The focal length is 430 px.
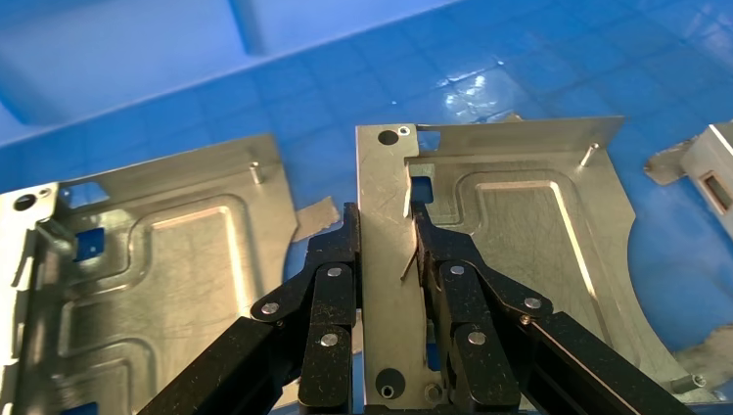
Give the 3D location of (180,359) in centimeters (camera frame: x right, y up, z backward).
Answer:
(-9.0, -7.4, -20.2)

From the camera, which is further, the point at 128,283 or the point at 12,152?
the point at 12,152

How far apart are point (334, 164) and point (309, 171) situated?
0.054 ft

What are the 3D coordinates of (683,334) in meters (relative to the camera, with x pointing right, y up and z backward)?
(0.154, -0.062, -0.209)

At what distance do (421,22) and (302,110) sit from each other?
5.22 inches

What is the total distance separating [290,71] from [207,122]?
0.246 ft

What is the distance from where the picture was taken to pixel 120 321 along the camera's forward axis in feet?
0.699

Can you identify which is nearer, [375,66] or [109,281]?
[109,281]

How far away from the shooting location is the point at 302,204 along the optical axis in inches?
10.23

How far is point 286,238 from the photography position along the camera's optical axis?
0.799ft

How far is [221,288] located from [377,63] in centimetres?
20.5

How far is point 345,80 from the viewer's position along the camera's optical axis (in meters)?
0.320

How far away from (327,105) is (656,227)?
0.716 feet

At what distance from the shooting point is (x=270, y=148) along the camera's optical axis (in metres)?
0.263

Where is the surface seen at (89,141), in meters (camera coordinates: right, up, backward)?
(-0.200, 0.048, -0.300)

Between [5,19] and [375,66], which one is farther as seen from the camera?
[375,66]

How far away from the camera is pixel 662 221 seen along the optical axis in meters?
0.242

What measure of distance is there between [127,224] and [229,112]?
0.357 ft

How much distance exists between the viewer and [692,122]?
0.914 ft

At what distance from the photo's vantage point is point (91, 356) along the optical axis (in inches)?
7.96

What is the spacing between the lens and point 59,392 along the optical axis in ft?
0.634
